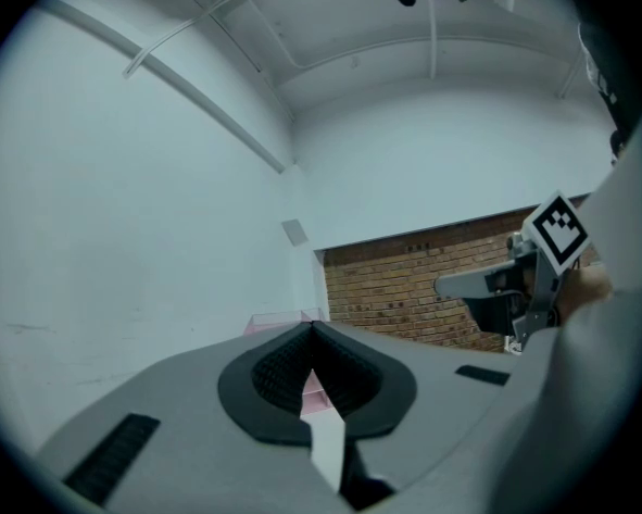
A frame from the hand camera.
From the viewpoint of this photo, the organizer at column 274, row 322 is 0.68m away.
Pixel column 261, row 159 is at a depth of 1.04m.
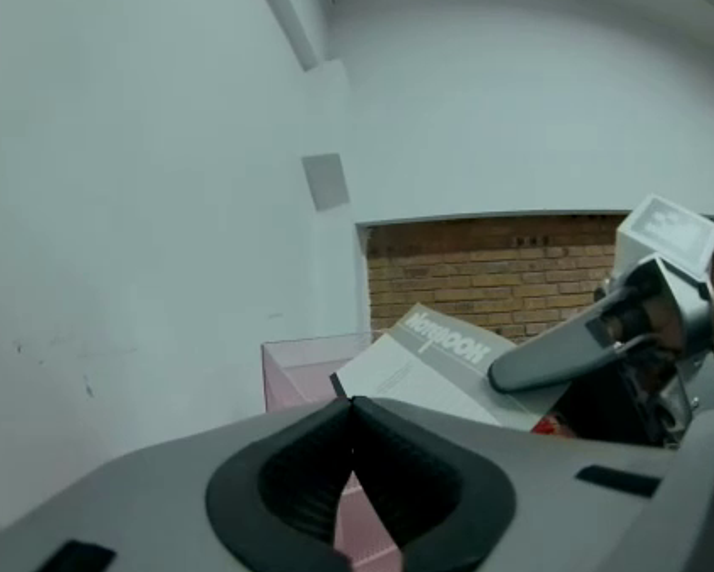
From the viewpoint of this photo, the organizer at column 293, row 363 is 0.42m away.
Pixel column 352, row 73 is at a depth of 1.00m.
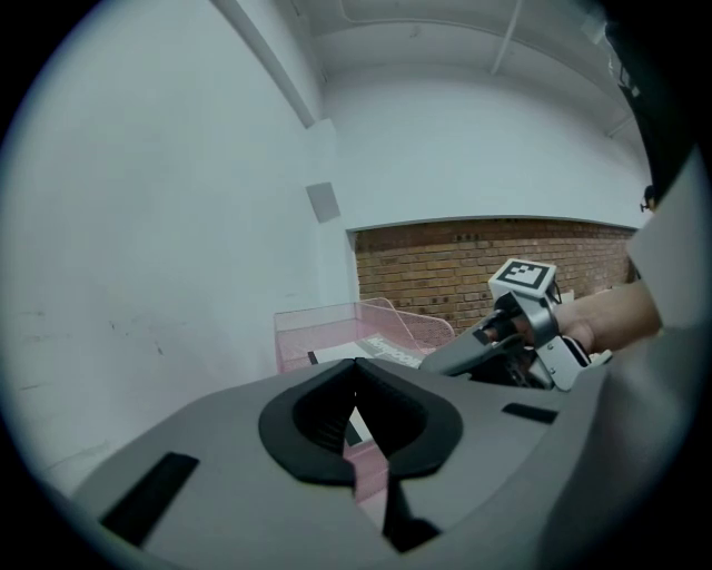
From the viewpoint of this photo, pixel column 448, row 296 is 1.00m away.
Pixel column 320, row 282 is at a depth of 0.91m.
